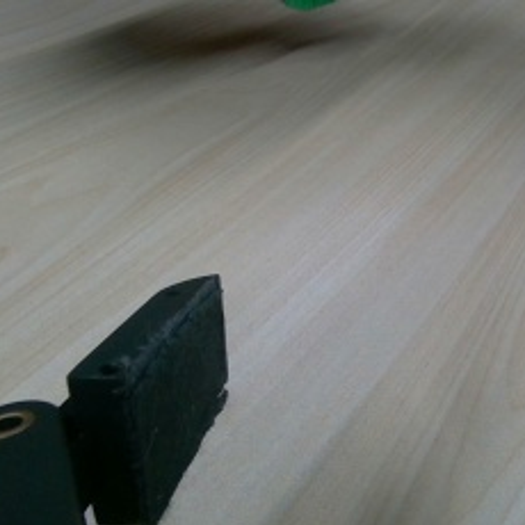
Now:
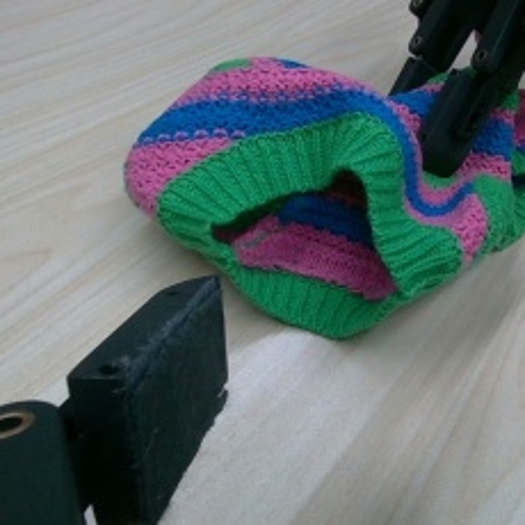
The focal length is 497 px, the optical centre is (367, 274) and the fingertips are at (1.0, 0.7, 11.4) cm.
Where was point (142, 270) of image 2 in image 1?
[106, 269]
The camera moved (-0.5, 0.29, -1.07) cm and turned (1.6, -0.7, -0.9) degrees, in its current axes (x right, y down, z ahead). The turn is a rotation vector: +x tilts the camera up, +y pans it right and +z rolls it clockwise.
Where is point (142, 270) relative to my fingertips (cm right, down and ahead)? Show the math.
Match in image 1: (106, 269)
Lens distortion: small
Without the rotation = (106, 269) rotated by (-1.6, 0.7, 0.9) degrees = (114, 279)
Disparity in x = 114 - 142 = -28 px
Pixels from centre = 114 - 367 = -253 px
Depth = (focal length · move right - pixels from centre · move ahead) / disparity = (497 · (-0.5) - (-253) · (-1.07)) / (-28) = (-248.5 - 270.71) / (-28) = -519.21 / (-28) = 18.5 cm
Right of the camera = (x - centre x) · depth / focal length = (142 - 367) · 18.5 / 497 = -8.4 cm
Down from the camera = (y - centre y) · depth / focal length = (270 - 274) · 18.5 / 497 = -0.1 cm
Offset = (right, down, depth) - fingertips = (-8.4, -0.1, 18.5) - (1.0, 0.7, 11.4) = (-9.4, -0.8, 7.1) cm
Between the fingers? no
